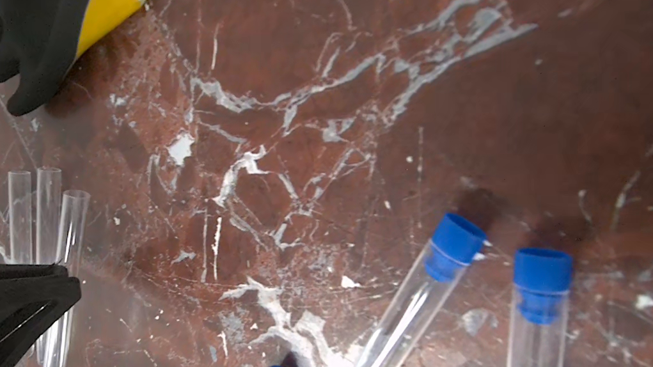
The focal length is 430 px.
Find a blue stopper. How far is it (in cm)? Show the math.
Location: (459, 238)
Edges: (434, 279), (469, 221)
Size in the image = sqrt((469 - 434)^2 + (279 - 221)^2) = 68 px
Actual size ≈ 2.2 cm
Depth = focal length * actual size / size in the image = 430 * 2.2 / 68 = 13.9 cm
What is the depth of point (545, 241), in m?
0.14
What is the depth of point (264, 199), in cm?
20.7
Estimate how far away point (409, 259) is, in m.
0.17
